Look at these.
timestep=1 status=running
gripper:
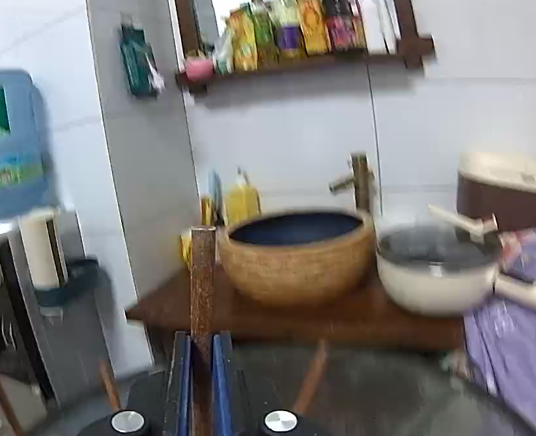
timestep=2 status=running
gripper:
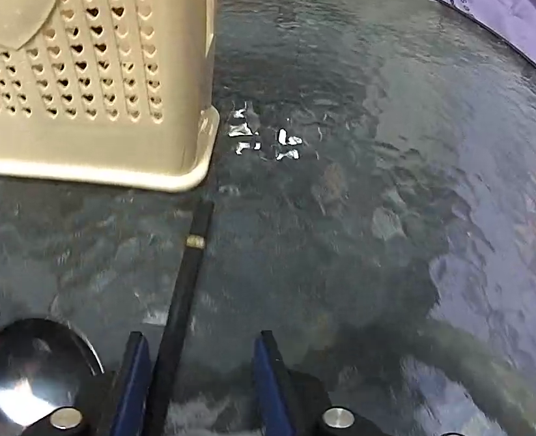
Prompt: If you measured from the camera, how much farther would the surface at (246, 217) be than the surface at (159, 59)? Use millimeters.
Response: 46 mm

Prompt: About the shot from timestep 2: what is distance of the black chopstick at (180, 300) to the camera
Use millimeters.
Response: 138 mm

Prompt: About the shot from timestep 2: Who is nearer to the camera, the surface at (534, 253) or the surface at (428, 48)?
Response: The surface at (534, 253)

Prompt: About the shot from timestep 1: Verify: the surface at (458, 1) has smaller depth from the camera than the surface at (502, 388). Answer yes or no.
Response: No

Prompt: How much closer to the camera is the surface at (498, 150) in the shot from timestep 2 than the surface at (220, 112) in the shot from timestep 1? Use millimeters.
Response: 999 mm

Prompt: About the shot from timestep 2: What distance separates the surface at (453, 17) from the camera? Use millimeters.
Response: 389 mm

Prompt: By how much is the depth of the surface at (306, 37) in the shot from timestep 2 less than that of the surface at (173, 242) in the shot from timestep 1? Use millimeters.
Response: 886 mm

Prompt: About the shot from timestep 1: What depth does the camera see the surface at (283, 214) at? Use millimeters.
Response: 1130 mm

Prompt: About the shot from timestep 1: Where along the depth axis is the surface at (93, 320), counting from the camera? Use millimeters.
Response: 1047 mm

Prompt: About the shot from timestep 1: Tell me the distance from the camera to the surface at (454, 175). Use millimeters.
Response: 1056 mm

